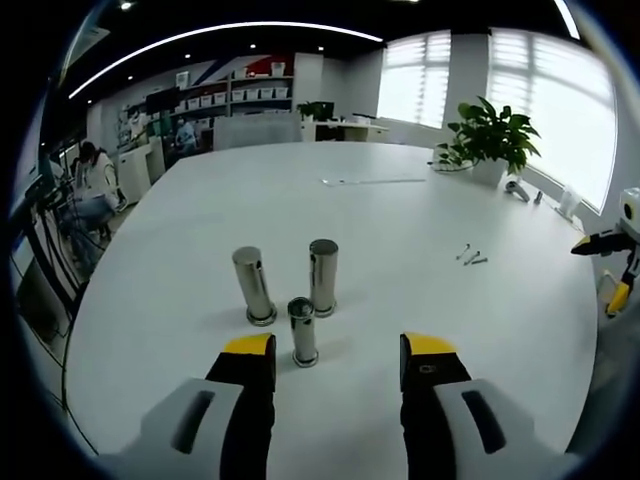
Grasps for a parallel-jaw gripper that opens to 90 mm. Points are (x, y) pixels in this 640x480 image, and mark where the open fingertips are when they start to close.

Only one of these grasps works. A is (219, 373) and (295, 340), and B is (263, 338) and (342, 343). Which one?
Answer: B

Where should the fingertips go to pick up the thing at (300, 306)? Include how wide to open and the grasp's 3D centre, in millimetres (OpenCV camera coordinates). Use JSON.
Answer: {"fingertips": [[270, 327], [338, 340]], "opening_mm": 43, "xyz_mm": [-18, 54, 119]}

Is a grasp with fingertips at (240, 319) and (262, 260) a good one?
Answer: Yes

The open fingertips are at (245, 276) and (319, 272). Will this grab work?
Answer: No

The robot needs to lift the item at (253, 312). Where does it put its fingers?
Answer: [[222, 278], [292, 293]]

